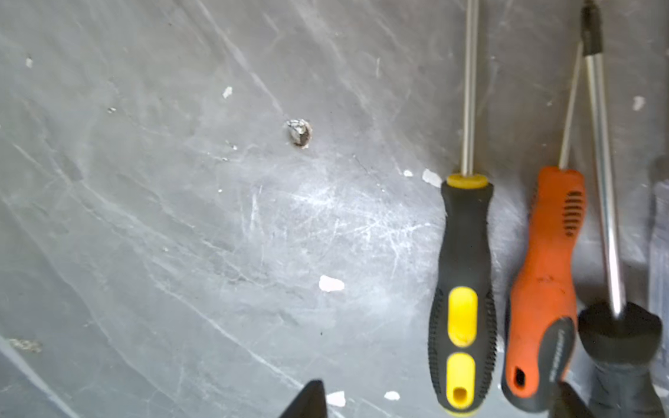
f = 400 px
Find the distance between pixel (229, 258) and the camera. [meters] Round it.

0.18

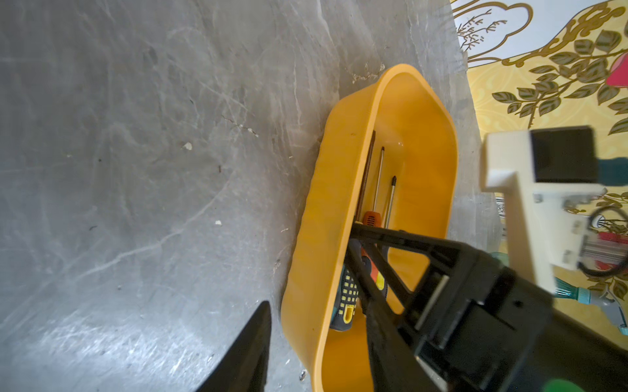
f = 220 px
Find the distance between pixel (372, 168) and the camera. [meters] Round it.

0.26

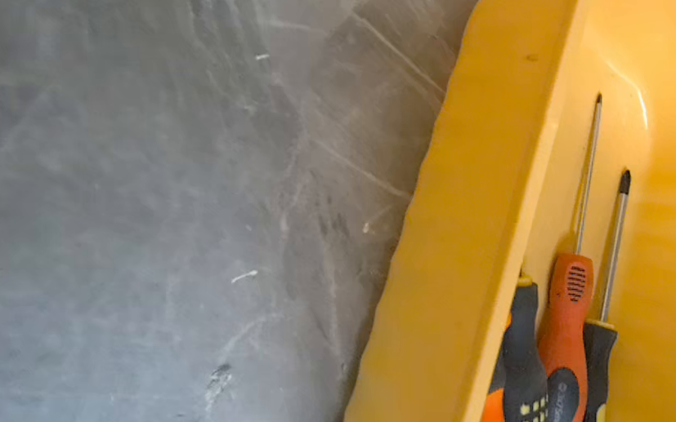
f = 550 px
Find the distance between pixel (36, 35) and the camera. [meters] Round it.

0.14

